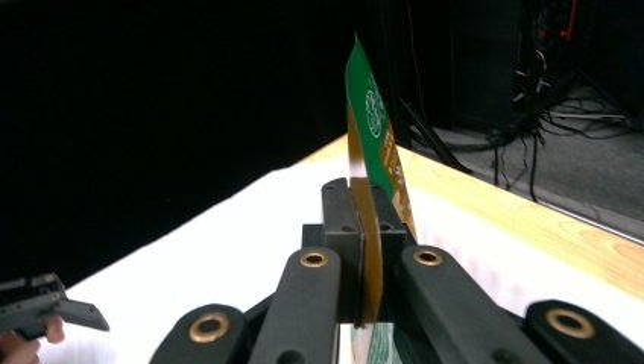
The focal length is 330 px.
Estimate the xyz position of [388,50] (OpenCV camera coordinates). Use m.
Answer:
(0.267, -0.525, 1.319)

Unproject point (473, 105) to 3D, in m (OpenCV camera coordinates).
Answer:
(0.742, -0.374, 1.609)

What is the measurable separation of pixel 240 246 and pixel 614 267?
0.383 meters

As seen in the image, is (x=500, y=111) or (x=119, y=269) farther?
(x=500, y=111)

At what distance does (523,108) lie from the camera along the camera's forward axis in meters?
1.543

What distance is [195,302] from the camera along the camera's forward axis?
35.9 cm

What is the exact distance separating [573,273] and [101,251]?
1286 mm

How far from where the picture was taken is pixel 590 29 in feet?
5.277

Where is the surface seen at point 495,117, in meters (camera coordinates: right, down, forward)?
(0.833, -0.307, 1.570)

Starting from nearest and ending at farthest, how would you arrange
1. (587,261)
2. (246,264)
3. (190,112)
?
(587,261) → (246,264) → (190,112)

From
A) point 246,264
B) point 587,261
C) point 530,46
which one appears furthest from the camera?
point 530,46

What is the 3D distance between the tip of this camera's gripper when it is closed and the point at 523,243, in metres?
0.299

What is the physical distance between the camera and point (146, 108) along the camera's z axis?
1019 mm

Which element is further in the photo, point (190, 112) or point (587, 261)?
point (190, 112)

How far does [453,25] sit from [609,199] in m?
0.928

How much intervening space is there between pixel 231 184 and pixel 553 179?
4.243 feet

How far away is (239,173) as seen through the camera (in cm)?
131.2

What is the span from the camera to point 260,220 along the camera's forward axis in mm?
445

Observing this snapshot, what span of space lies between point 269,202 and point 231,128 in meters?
0.821

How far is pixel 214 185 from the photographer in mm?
1270

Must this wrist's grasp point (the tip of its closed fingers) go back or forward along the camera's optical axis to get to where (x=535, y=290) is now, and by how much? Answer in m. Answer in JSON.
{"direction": "forward", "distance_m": 0.175}

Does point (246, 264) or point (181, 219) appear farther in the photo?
point (181, 219)

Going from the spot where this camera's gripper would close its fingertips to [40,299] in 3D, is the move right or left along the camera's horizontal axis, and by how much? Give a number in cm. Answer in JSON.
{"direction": "left", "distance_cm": 23.7}

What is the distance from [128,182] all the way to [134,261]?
758 mm

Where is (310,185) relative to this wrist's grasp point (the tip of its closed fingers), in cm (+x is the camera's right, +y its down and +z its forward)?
(-2.5, 0.0, 37.0)

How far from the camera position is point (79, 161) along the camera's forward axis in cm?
97.3

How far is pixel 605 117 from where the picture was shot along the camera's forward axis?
1.552 metres
